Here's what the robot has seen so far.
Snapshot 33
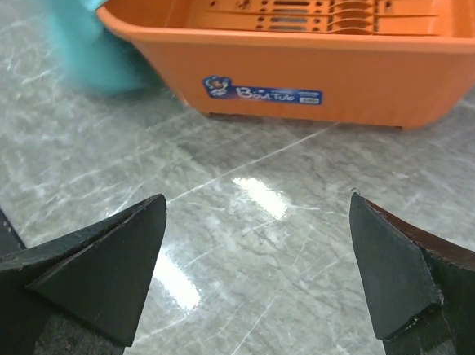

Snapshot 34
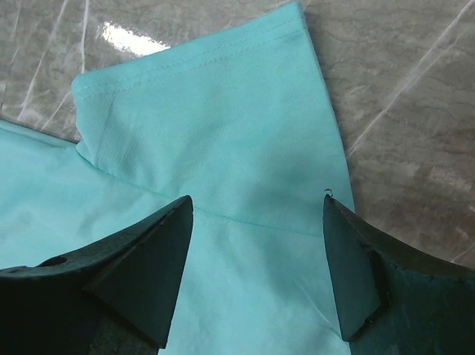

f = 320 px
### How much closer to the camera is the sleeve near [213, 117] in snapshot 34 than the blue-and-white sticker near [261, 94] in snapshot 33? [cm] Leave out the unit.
12.7

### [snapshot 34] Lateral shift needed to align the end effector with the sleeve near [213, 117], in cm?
left: 2.9

